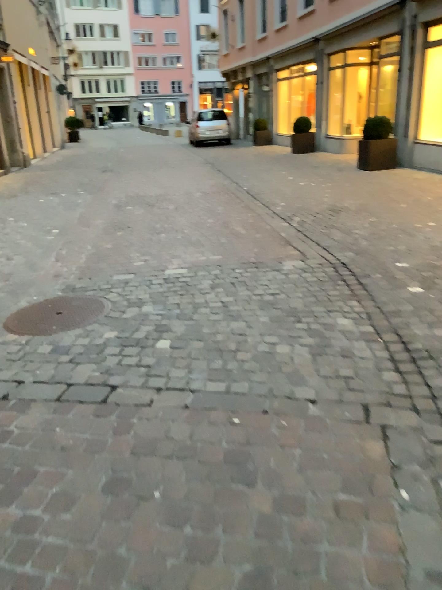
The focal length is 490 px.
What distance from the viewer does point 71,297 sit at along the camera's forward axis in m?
3.71

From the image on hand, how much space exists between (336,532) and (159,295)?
2372mm

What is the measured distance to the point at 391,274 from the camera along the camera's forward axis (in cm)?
387

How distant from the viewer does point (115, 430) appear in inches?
81.7

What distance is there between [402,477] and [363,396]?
21.5 inches

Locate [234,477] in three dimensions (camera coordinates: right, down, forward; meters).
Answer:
(0.05, 0.68, 1.78)

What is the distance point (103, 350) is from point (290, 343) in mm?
1076

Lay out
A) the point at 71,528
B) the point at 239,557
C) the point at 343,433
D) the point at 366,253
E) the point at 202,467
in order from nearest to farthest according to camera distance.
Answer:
the point at 239,557 → the point at 71,528 → the point at 202,467 → the point at 343,433 → the point at 366,253

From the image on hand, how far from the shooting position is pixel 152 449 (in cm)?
195

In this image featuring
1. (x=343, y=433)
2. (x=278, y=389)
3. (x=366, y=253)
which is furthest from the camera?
(x=366, y=253)

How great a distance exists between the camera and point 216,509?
1635 millimetres

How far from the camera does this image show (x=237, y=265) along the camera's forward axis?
4230mm

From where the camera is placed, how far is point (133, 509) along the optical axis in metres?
1.65

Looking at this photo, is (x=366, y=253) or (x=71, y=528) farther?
(x=366, y=253)

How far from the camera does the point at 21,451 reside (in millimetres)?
1987

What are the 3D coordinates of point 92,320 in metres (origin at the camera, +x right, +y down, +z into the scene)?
(-0.85, 0.21, 3.26)

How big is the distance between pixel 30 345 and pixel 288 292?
1778 mm

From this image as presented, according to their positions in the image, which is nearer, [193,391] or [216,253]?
[193,391]

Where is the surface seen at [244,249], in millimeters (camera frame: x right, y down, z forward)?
(227, -373, 4617)

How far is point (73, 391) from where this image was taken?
95.0 inches

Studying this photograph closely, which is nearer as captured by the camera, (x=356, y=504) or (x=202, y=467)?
(x=356, y=504)

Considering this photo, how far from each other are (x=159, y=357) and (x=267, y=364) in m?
0.60

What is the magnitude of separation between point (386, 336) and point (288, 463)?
1.31 m
